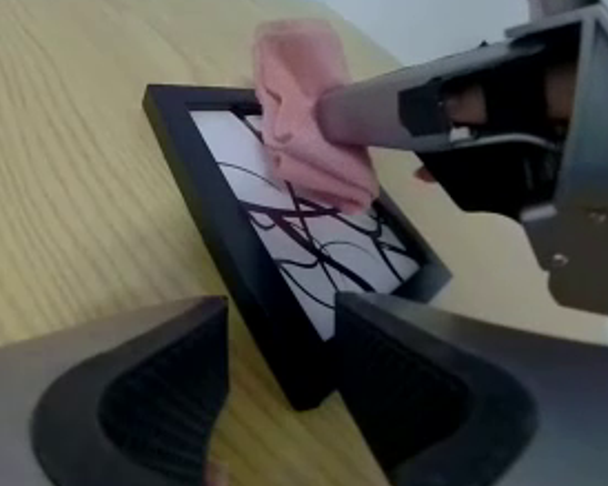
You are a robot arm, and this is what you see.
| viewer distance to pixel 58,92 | 125 mm. |
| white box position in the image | White box not visible. |
